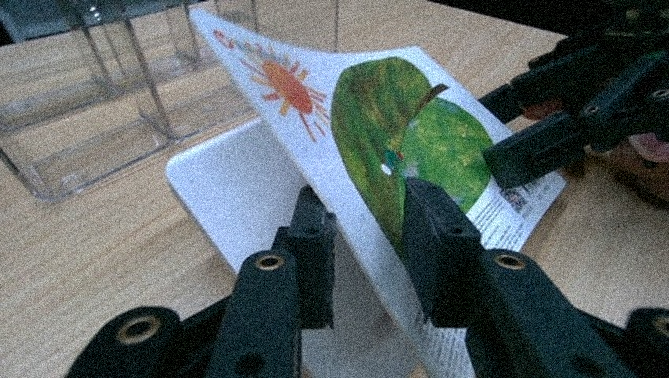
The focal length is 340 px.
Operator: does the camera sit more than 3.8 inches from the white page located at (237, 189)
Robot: yes
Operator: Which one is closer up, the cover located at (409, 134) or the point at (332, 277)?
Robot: point at (332, 277)
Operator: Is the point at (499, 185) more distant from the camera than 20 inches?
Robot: no
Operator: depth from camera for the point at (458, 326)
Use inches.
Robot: 3.1
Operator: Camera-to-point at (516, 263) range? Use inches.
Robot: 2.7
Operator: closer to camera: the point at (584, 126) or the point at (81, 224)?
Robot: point at (584, 126)
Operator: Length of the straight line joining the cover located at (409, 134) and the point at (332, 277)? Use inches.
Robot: 4.1
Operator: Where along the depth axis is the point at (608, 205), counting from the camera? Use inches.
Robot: 8.3
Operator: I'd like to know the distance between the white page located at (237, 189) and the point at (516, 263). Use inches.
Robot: 4.1
